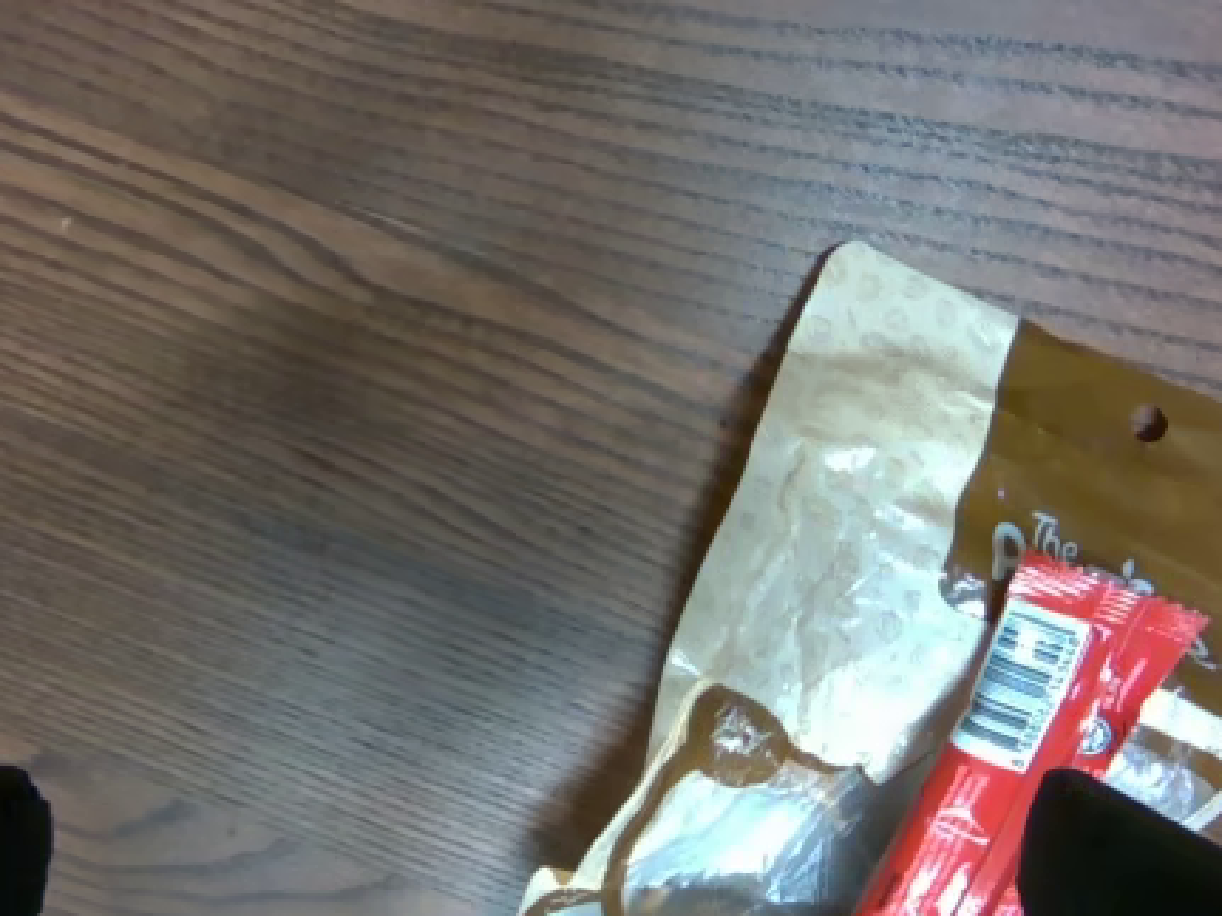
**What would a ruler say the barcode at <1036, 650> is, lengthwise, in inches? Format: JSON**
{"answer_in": 1.3}

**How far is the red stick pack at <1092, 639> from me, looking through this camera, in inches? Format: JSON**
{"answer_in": 6.9}

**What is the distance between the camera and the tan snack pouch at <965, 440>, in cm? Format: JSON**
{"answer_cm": 19.4}

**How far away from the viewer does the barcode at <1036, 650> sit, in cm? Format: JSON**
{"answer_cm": 17.7}

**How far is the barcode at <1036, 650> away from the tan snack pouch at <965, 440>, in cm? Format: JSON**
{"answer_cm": 4.5}

